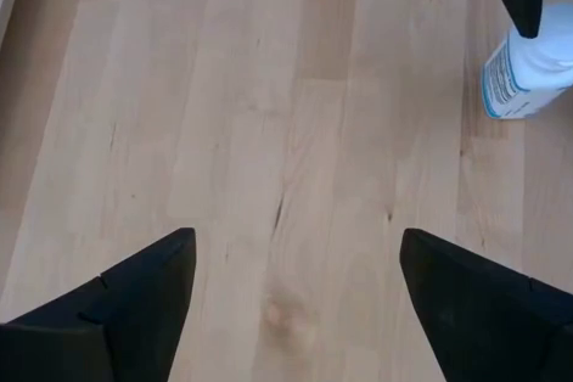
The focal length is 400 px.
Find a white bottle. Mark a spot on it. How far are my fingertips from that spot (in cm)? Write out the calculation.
Where the fingertips would meet: at (298, 253), depth: about 11.0 cm
White bottle: at (532, 66), depth: about 24.6 cm
Forward = object depth - fingertip depth = 24.6 - 11.0 = 13.6 cm
Right of the fingertips: about 16.1 cm
Down from the fingertips: about -9.4 cm
Distance = sqrt(forward^2 + right^2 + down^2) = sqrt(13.6^2 + 16.1^2 + (-9.4)^2) = 23.1 cm
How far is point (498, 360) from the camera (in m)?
0.068
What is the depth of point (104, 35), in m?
0.393
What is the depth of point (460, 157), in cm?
30.9
